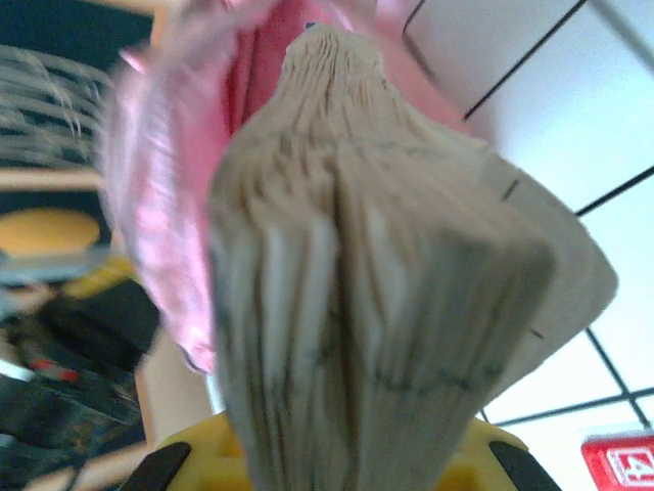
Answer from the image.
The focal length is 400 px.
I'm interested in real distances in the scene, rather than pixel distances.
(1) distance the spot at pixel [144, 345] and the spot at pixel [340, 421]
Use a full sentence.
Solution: The distance separating the spot at pixel [144, 345] and the spot at pixel [340, 421] is roughly 23.7 centimetres.
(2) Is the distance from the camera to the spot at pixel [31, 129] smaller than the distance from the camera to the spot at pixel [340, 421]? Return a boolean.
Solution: false
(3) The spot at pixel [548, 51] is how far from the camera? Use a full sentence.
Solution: The camera depth at the spot at pixel [548, 51] is 23.9 centimetres.
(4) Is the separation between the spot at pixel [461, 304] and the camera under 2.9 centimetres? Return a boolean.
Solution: false
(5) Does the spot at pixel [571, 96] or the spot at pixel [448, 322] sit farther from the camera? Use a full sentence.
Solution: Given the spot at pixel [571, 96] and the spot at pixel [448, 322], the farther one from the lens is the spot at pixel [571, 96].
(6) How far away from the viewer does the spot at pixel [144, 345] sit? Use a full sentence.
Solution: From the lens, the spot at pixel [144, 345] is about 25.8 centimetres away.
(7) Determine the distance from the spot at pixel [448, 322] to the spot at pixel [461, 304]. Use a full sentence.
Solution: The distance of the spot at pixel [448, 322] from the spot at pixel [461, 304] is about 0.3 centimetres.
